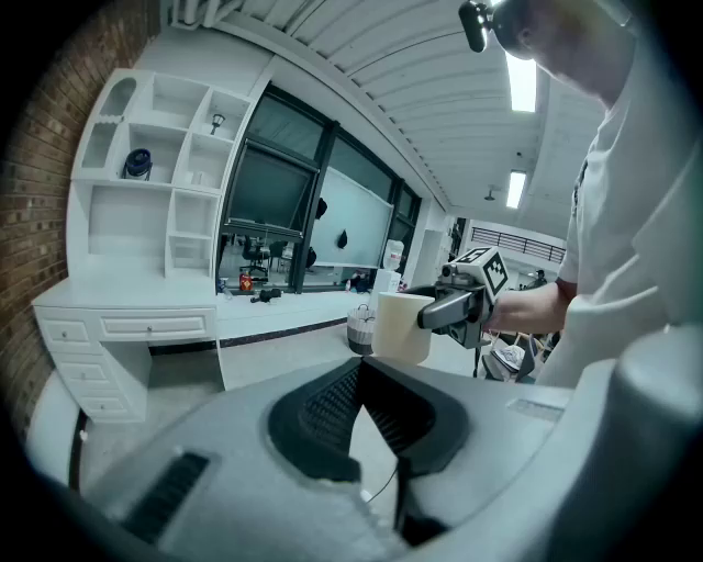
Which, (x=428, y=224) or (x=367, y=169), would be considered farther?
(x=428, y=224)

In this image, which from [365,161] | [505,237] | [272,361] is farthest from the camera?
[505,237]

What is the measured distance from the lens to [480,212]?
357.0 cm

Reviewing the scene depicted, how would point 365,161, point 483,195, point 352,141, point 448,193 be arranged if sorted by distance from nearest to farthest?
point 352,141
point 365,161
point 483,195
point 448,193

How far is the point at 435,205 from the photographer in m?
3.563

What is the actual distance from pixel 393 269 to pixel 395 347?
2536mm

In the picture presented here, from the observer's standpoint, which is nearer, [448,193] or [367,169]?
[367,169]

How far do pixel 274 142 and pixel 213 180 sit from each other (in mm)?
817

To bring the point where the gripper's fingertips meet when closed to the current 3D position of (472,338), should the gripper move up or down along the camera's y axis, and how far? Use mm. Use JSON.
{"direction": "down", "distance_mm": 41}

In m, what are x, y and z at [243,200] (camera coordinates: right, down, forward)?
(-1.094, -0.790, 1.369)

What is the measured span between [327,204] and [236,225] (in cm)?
114.0

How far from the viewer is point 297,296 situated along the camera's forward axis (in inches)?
76.76

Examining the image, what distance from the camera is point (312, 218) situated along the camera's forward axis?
1827mm

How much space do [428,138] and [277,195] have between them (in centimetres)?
225.4

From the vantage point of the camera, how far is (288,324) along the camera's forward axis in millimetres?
1666

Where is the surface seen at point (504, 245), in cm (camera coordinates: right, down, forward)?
(592.6, -136.9, 513.2)

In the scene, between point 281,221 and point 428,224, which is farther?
point 428,224

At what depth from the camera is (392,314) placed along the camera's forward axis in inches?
7.93

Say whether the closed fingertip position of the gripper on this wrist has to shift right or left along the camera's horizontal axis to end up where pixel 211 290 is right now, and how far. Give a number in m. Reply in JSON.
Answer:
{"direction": "left", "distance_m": 0.760}

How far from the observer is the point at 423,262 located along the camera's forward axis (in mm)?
3467

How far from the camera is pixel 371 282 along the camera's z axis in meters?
3.003

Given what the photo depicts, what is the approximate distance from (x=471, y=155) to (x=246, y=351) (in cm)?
382.7

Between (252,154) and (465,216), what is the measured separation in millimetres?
4802

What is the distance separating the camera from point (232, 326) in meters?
1.236

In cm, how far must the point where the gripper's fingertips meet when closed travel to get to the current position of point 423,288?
21.9

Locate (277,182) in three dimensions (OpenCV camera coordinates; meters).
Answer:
(-0.825, -1.050, 1.542)

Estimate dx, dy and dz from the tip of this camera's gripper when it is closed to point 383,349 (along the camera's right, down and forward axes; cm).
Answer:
(3.2, 3.9, 9.9)
